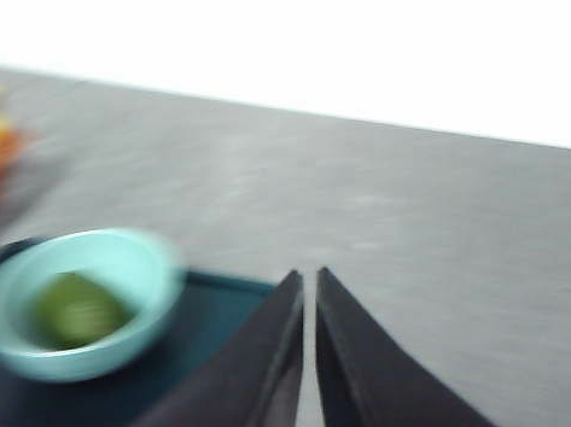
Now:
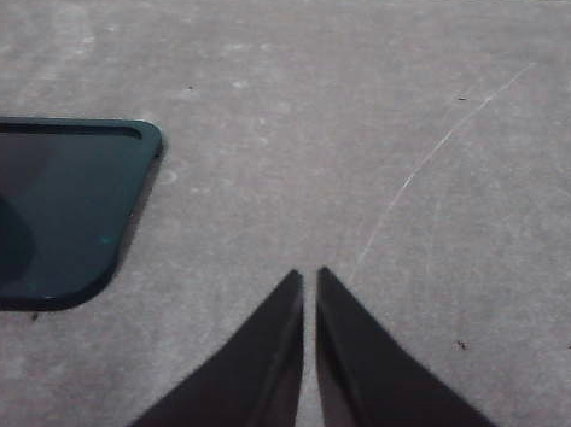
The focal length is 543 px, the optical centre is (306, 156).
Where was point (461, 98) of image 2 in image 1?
[569, 289]
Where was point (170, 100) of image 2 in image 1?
[304, 258]
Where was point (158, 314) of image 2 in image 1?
out of view
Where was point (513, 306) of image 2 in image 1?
out of view
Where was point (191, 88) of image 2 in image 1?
[321, 246]
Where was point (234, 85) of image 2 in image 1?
[358, 246]
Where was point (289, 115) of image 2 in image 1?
[404, 289]
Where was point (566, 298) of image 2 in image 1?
out of view
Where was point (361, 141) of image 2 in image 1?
[467, 332]
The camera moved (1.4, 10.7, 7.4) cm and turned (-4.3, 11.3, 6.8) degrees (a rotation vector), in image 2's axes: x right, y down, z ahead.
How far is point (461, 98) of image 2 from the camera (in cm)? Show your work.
In image 1: (569, 289)
Lens distortion: small
Without the rotation = (569, 289) rotated by (4.3, -11.3, -6.8) degrees = (455, 215)
Shift in y = 215 - 98 = 117 px
Pixels from centre = 215 - 156 = 59 px
Depth = (focal length · move down - pixels from centre · move ahead) / shift = (543 · 10.7 - 59 · 7.4) / 117 = (5810.1 - 436.6) / 117 = 5373.5 / 117 = 45.9 cm
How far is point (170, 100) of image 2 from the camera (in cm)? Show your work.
In image 1: (304, 258)
Lens distortion: small
Without the rotation = (304, 258) rotated by (4.3, -11.3, -6.8) degrees = (206, 224)
Shift in y = 224 - 100 = 124 px
Pixels from centre = 224 - 156 = 68 px
Depth = (focal length · move down - pixels from centre · move ahead) / shift = (543 · 10.7 - 68 · 7.4) / 124 = (5810.1 - 503.2) / 124 = 5306.9 / 124 = 42.8 cm
